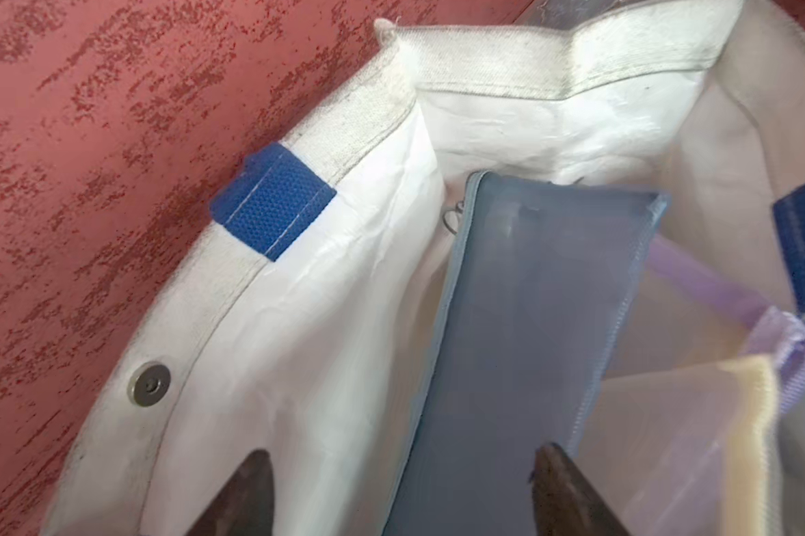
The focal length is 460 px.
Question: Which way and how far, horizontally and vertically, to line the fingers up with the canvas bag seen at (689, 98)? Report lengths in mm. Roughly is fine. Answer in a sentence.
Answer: The planar move that aligns the end effector with the canvas bag is 113 mm right and 42 mm up.

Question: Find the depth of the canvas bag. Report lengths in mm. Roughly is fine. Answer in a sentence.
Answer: Measured from the camera, the canvas bag is 182 mm away.

